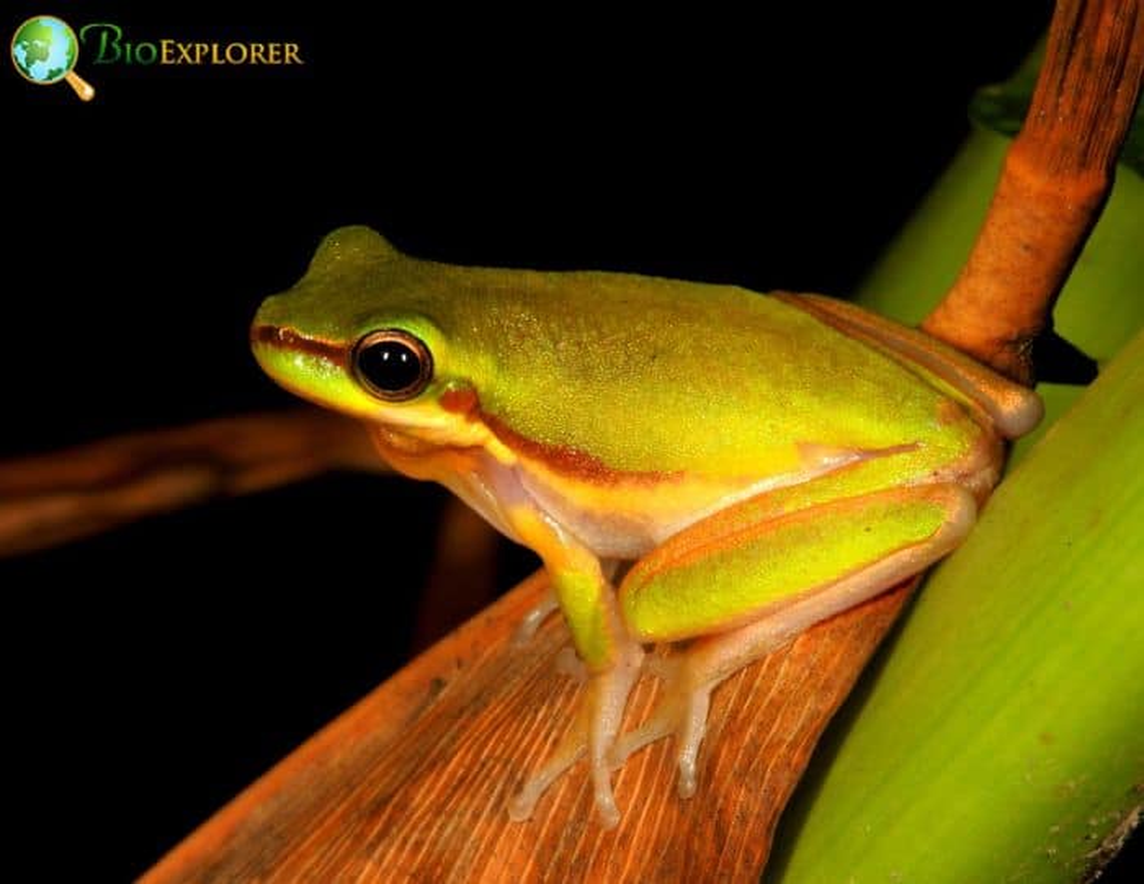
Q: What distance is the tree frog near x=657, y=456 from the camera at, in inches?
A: 3.6 inches.
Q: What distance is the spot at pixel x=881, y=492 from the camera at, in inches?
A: 3.4 inches.
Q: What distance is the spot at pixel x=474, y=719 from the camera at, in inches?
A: 3.3 inches.
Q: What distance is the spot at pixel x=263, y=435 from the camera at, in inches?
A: 4.3 inches.
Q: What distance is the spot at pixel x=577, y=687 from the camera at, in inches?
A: 3.4 inches.
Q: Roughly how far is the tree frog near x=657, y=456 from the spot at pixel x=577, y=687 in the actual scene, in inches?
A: 0.5 inches.
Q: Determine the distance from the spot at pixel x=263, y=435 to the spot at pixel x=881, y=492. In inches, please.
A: 1.6 inches.
